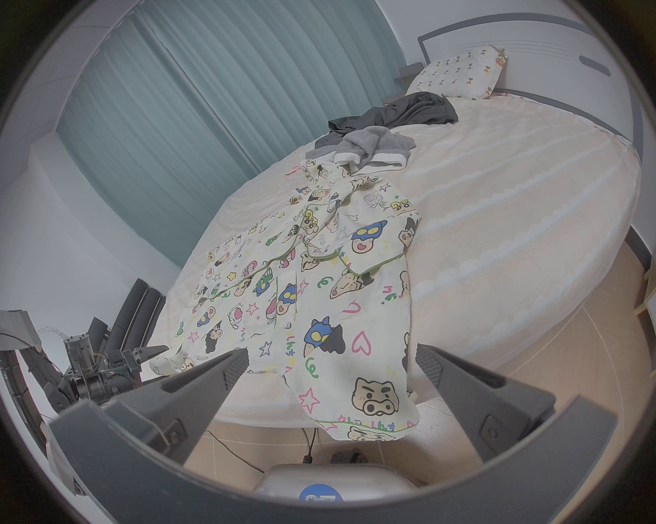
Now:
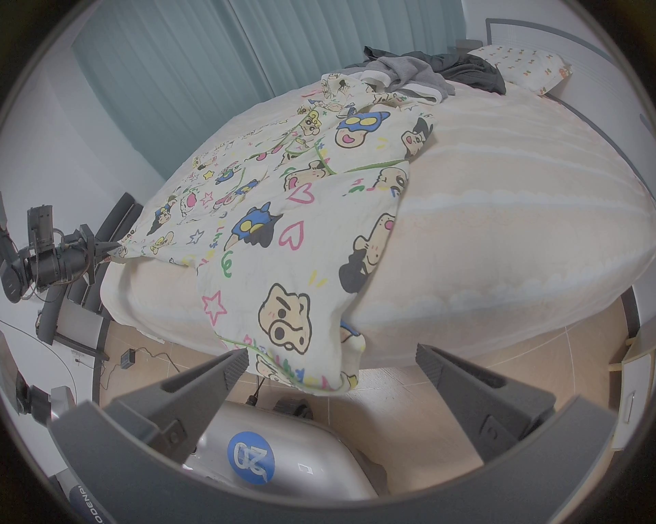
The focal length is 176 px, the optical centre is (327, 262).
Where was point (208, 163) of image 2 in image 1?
[223, 259]
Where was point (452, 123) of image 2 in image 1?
[420, 191]
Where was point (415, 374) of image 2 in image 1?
hidden
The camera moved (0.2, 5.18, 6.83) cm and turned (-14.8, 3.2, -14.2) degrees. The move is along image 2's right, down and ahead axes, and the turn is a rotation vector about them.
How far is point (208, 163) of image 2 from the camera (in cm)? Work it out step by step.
Same point in image 1: (223, 259)
Lens distortion: too large to triangulate
Depth by eye ≈ 38.0 cm
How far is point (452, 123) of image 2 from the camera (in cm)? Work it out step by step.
Same point in image 1: (420, 191)
Lens distortion: too large to triangulate
Depth by eye ≈ 17.4 cm
